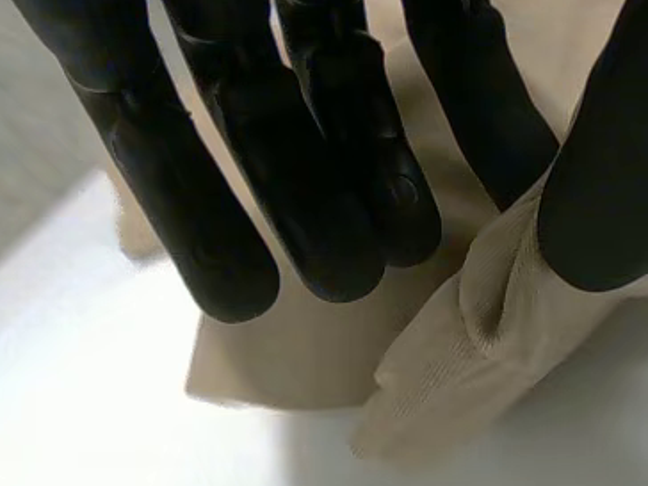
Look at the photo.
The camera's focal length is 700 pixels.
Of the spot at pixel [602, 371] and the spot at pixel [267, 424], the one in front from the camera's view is the spot at pixel [602, 371].
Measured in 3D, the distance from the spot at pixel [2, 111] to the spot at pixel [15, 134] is 2 centimeters.
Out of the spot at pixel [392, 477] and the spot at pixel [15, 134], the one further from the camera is the spot at pixel [15, 134].
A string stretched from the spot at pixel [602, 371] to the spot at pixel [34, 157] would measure 55 centimeters.
